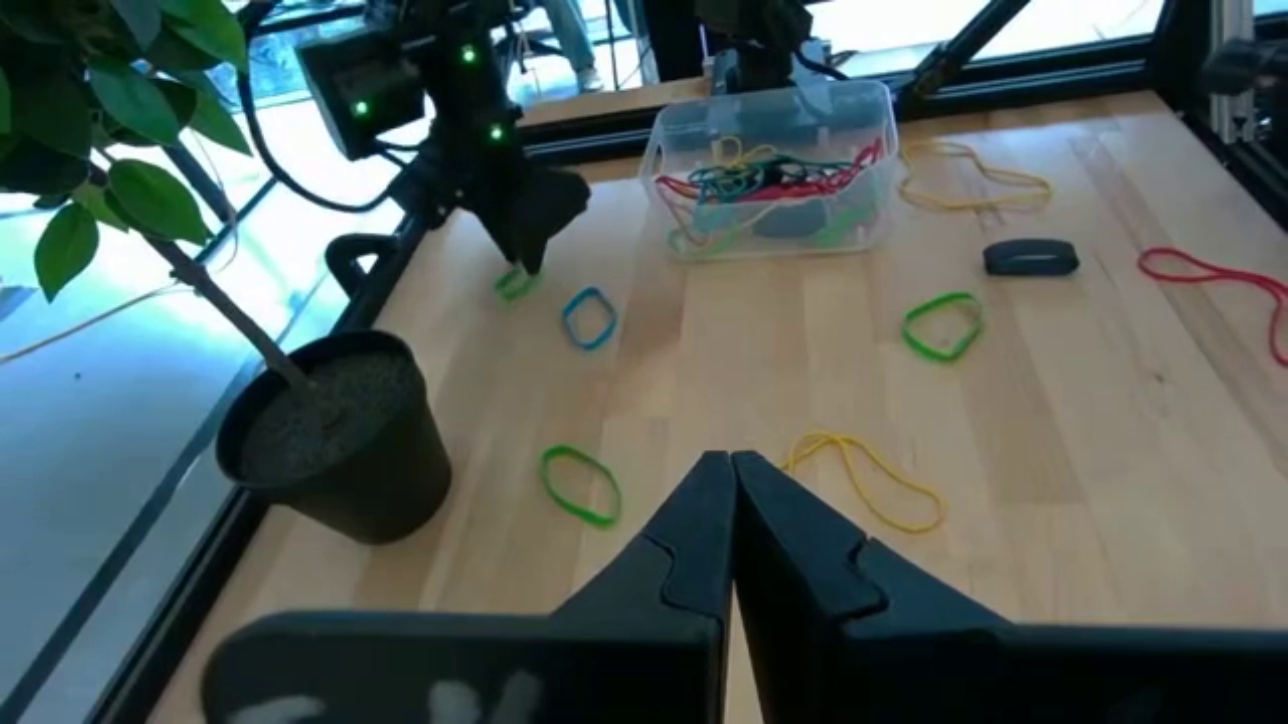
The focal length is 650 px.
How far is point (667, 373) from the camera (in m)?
0.48
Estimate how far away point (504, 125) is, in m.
0.48
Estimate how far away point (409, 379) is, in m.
0.39
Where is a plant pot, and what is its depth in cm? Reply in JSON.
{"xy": [333, 451], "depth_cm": 36.9}
